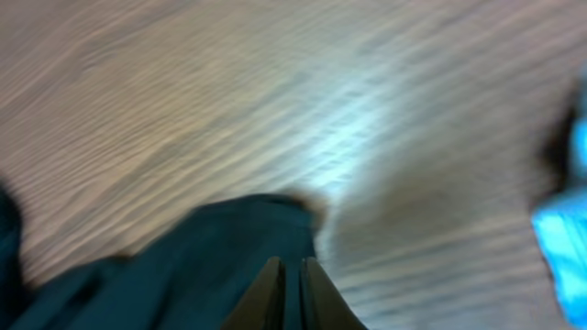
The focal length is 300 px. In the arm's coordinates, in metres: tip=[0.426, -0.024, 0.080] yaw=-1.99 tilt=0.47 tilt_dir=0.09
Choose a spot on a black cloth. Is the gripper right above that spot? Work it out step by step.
Black cloth: pixel (171, 289)
Where the gripper would land: (326, 219)
Offset right in the picture ≈ -0.105 m
Offset up in the picture ≈ -0.054 m
Picture right, in the arm's axes = (cos(yaw), sin(yaw)) = (cos(-1.99), sin(-1.99)) = (-0.407, -0.913)
Picture up, in the arm's axes = (-sin(yaw), cos(yaw)) = (0.913, -0.407)
Move = offset right × picture right + offset up × picture up = -0.105 × (-0.407, -0.913) + (-0.054) × (0.913, -0.407) = (-0.007, 0.118) m
Target = tip + move = (0.426, -0.024) + (-0.007, 0.118) = (0.419, 0.094) m
Distance to move = √((-0.007)² + 0.118²) = 0.118 m
Lined up (within 0.02 m)? 0.118 ≥ 0.02, so no
